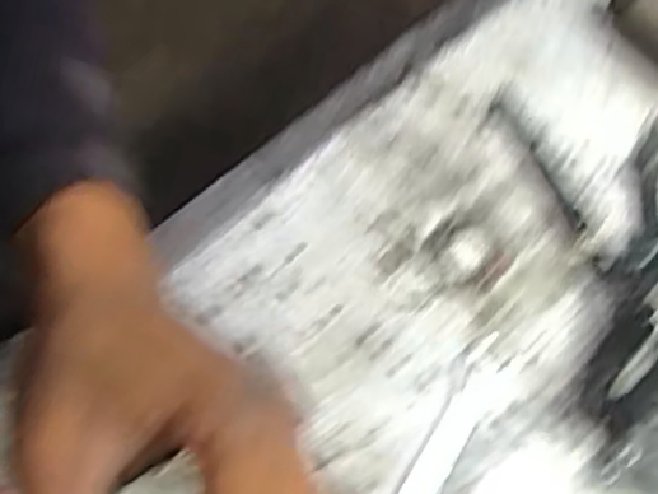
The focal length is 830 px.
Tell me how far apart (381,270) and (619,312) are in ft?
0.554

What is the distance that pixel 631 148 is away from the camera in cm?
62.1

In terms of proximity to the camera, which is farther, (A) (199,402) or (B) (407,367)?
(B) (407,367)

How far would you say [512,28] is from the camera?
0.674 meters

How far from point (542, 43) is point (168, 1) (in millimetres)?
1423

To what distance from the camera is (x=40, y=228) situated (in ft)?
0.983

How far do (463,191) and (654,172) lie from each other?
146 millimetres

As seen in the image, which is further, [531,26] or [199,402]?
[531,26]

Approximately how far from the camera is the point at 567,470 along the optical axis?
529mm

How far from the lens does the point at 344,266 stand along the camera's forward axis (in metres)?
0.578

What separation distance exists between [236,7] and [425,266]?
1456 millimetres

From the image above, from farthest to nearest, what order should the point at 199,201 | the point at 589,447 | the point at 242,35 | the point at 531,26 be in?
the point at 242,35
the point at 531,26
the point at 199,201
the point at 589,447

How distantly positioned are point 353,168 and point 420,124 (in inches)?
2.61

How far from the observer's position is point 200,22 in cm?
190.1

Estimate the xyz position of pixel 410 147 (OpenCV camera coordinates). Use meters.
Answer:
(0.061, -0.075, 0.623)

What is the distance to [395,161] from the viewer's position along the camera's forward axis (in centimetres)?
61.9

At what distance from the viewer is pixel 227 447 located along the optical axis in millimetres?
239

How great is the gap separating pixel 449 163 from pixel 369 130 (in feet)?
0.215

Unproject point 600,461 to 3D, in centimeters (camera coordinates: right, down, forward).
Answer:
(17.5, 13.9, 52.6)

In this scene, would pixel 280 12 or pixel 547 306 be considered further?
pixel 280 12

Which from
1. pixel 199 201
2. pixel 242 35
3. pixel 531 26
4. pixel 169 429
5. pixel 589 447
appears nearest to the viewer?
pixel 169 429

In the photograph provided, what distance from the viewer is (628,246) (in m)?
0.580

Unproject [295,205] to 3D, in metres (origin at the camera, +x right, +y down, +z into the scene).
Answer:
(-0.023, -0.029, 0.596)
